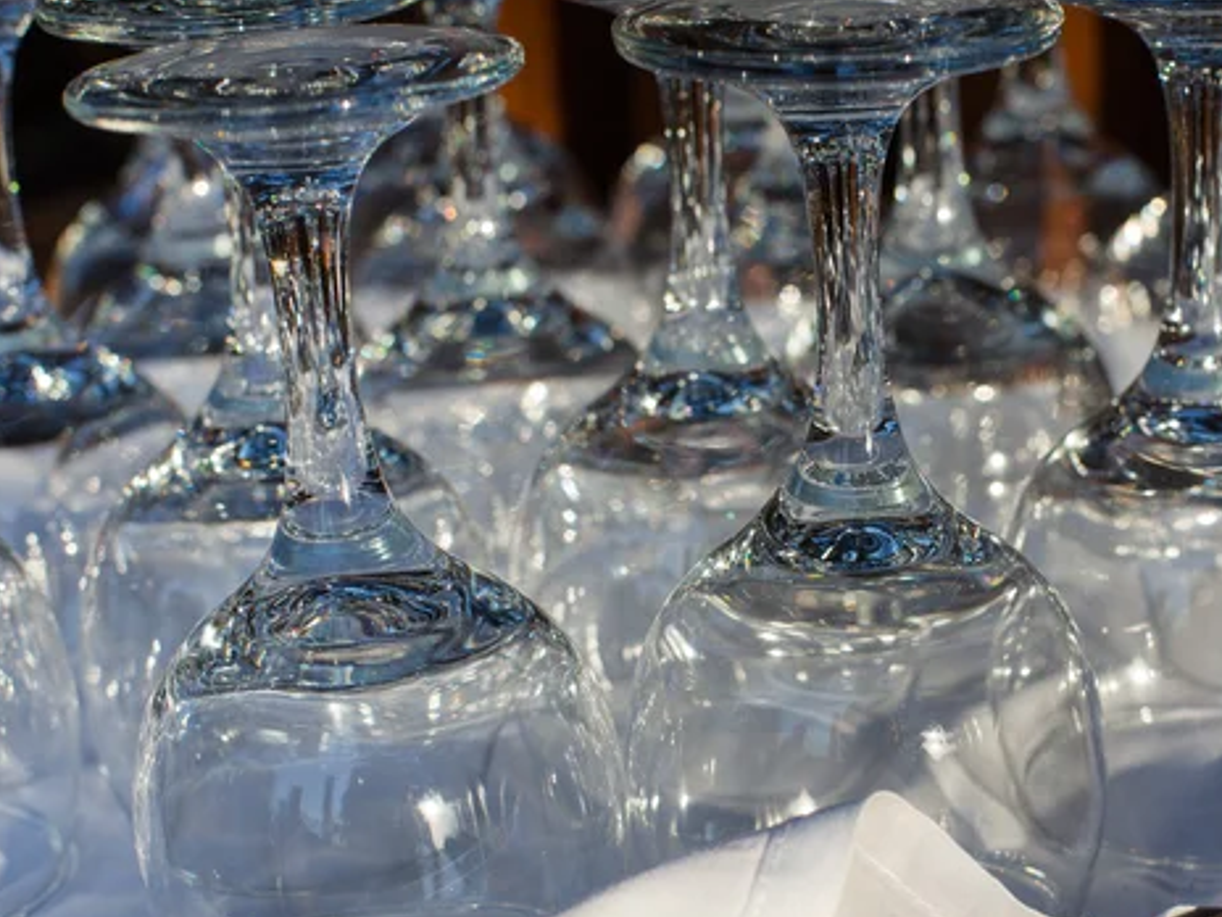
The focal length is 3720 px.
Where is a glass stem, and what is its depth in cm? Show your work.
Location: (319, 359)
Endpoints: (298, 175), (346, 565)
Size in the image = √((346 - 298)² + (565 - 175)²) = 393 px
Physical size ≈ 6.0 cm
Depth = focal length · physical size / size in the image = 3720 · 6.0 / 393 = 56.8 cm
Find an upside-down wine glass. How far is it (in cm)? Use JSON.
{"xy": [854, 515], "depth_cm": 58.4}
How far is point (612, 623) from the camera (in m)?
0.67
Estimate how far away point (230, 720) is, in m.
0.58
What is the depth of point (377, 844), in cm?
57.5
